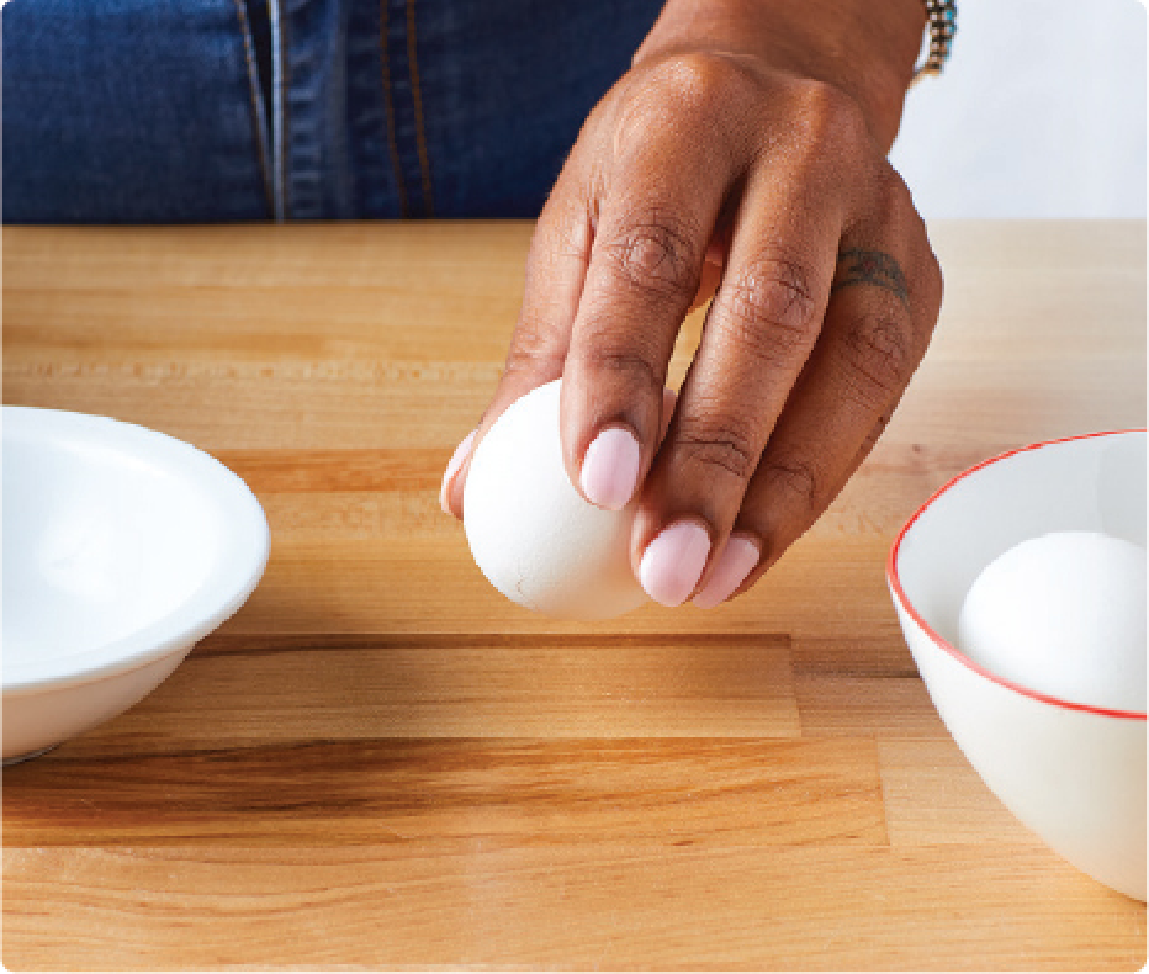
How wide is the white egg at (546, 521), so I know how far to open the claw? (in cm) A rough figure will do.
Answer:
4cm
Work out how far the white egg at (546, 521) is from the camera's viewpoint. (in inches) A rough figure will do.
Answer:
17in
